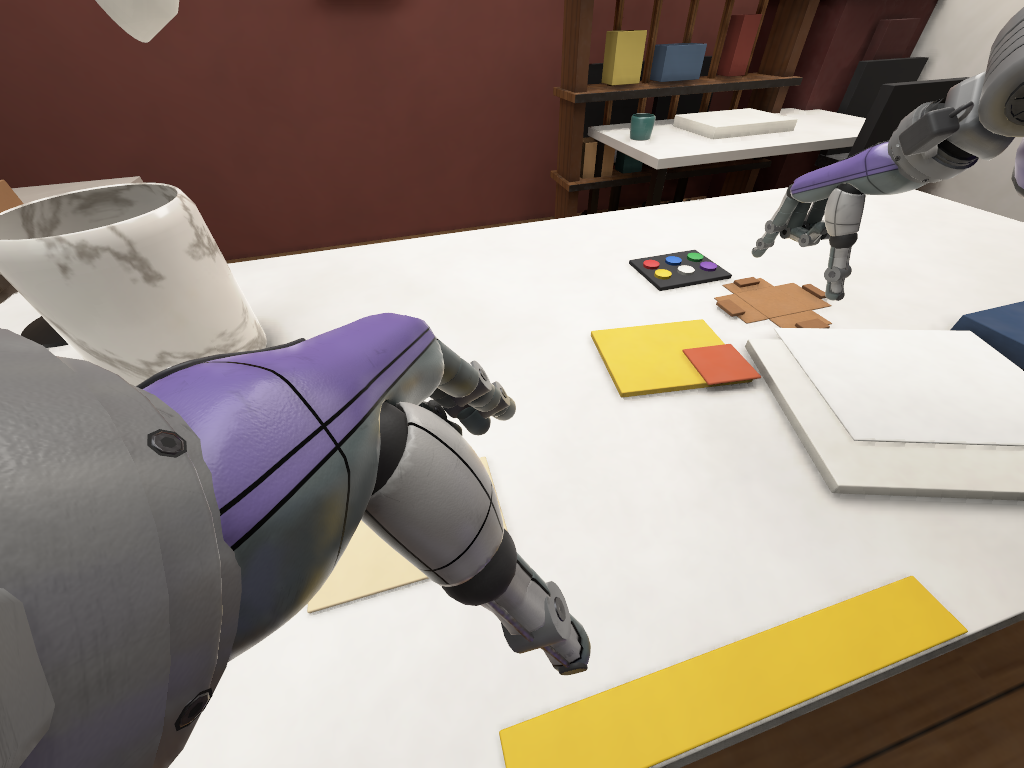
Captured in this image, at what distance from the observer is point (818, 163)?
96.08 inches

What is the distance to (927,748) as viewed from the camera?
85.1 centimetres

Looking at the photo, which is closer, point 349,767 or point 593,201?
point 349,767

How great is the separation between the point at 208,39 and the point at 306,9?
1.690 feet

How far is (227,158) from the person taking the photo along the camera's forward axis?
2.361 metres

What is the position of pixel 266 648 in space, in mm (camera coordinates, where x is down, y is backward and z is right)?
(257, -390, -239)

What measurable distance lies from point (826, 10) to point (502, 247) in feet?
8.312

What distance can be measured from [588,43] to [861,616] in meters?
2.274

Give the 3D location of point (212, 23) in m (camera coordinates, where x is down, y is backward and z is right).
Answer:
(-1.799, -2.003, -1.494)

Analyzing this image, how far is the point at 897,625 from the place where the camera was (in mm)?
387

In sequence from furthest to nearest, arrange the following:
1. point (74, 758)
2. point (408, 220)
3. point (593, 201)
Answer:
1. point (408, 220)
2. point (593, 201)
3. point (74, 758)

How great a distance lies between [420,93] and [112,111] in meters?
1.607

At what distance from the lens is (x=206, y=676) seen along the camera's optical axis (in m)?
0.046

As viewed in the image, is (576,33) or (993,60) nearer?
(993,60)

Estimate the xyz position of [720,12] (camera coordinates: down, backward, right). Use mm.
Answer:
(-2377, -2568, 1334)

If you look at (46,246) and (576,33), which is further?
(576,33)

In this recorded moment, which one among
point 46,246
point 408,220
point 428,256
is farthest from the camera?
point 408,220

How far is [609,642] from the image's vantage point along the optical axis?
0.387 metres

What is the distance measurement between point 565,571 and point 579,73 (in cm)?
222.0

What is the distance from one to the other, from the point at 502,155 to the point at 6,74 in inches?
98.63

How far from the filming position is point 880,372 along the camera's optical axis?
62.7 centimetres

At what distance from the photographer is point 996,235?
3.369 feet

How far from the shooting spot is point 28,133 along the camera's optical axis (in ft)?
6.802
